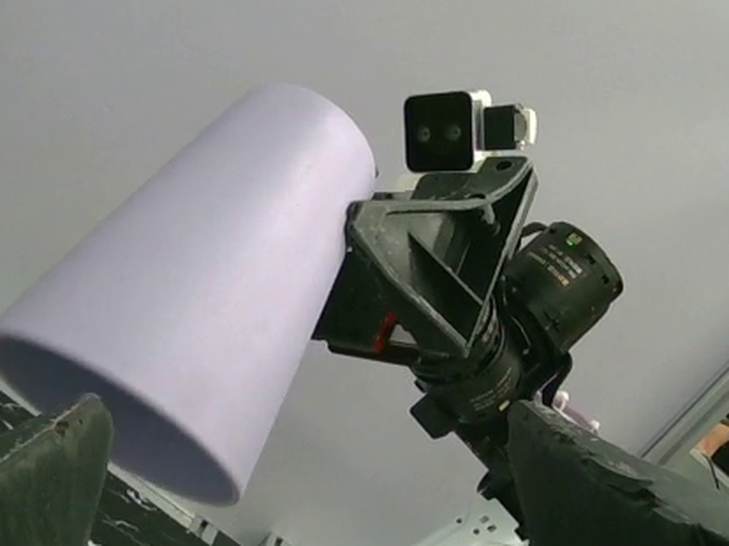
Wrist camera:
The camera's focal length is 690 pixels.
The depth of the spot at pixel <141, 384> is 15.7 cm.
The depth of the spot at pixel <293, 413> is 84.8 cm.
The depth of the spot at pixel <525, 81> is 76.5 cm.
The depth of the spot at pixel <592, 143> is 76.9 cm.
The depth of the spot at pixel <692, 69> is 74.9 cm.
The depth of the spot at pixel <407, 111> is 37.8 cm.
